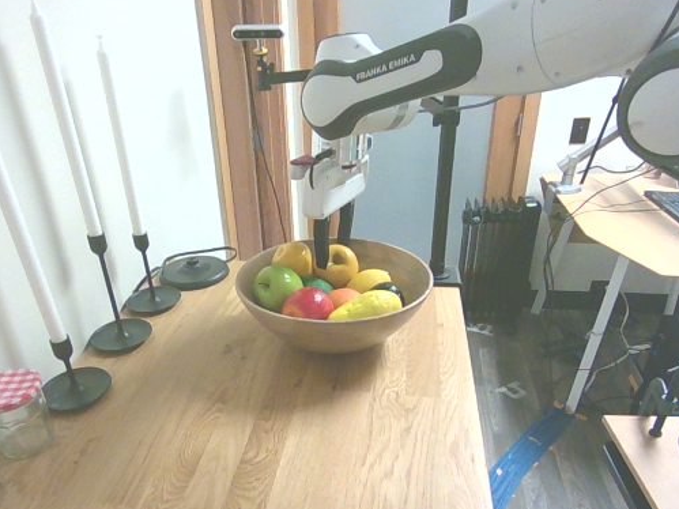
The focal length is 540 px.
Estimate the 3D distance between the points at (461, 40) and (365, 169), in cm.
38.8
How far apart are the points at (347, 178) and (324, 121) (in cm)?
19.6
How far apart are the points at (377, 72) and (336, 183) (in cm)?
23.7
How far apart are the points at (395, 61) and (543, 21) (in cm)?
15.1
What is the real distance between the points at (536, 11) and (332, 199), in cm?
37.7
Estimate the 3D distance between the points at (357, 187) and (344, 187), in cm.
5.8
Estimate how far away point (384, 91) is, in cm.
62.7
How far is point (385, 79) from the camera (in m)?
0.620
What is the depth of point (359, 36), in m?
0.756
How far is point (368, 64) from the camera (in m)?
0.631
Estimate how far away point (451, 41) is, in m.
0.559
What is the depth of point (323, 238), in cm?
87.7
